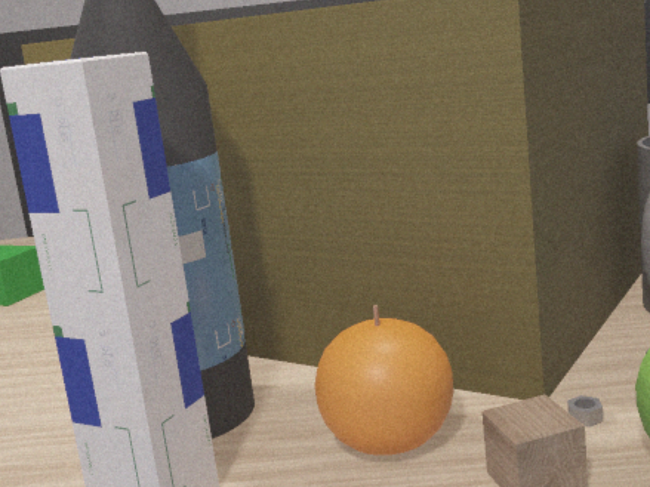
<question>Could you check if the box located at <114, 286> is closer to the camera than 700 mm?
1. Yes 2. No</question>
<answer>1</answer>
<question>What's the extra depth of pixel <28, 228> beyond pixel <128, 364>?
1. 745 mm 2. 341 mm 3. 156 mm 4. 1627 mm</question>
<answer>1</answer>
<question>Who is nearer to the camera, the cube located at <535, 452> or pixel <354, 108>?
1. pixel <354, 108> 2. the cube located at <535, 452></question>
<answer>2</answer>
<question>Which one is deeper in the image, pixel <382, 215> or pixel <139, 416>?
1. pixel <382, 215> 2. pixel <139, 416></question>
<answer>1</answer>
<question>Can you tell how far pixel <240, 73> is from the camera?
1. 690 mm 2. 342 mm 3. 486 mm 4. 241 mm</question>
<answer>3</answer>
<question>Say the depth of pixel <249, 96>.
1. 487 mm 2. 744 mm</question>
<answer>1</answer>
<question>Work out how far the box located at <114, 286> is from pixel <249, 96>.
1. 93 mm 2. 189 mm</question>
<answer>2</answer>
